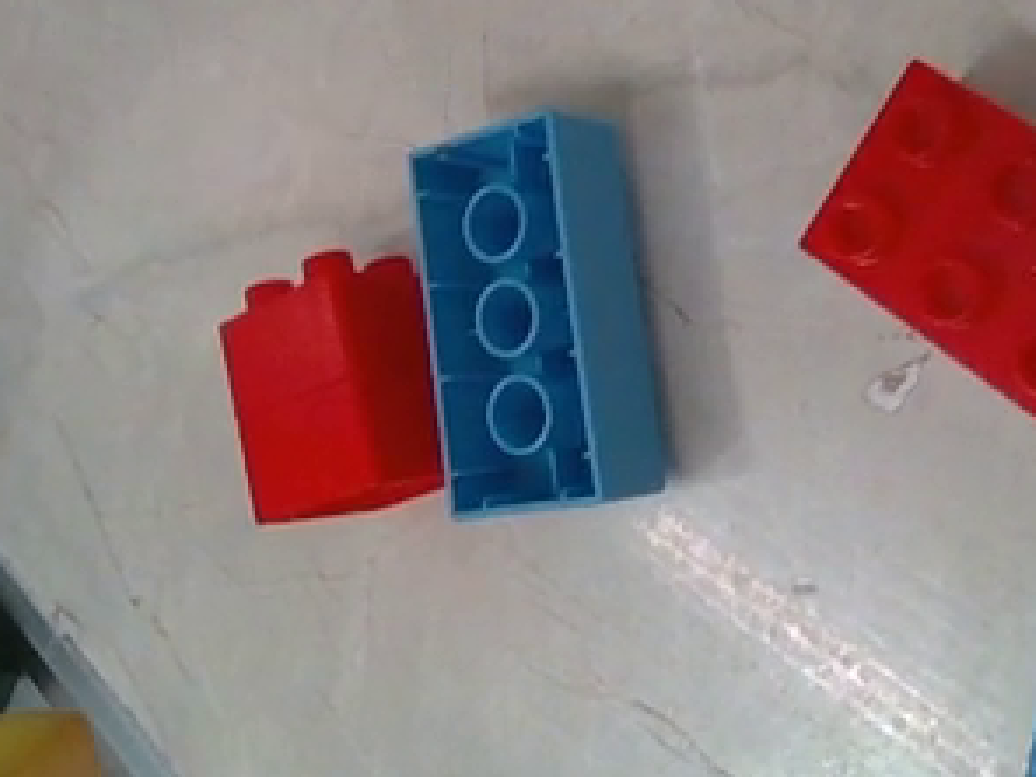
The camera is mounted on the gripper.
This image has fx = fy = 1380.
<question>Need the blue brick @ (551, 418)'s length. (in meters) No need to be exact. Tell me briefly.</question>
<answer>Roughly 0.06 meters.</answer>
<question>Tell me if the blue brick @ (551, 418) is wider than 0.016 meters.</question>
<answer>Yep.</answer>
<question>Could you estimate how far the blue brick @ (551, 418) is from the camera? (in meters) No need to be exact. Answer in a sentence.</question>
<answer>It's 0.22 meters away.</answer>
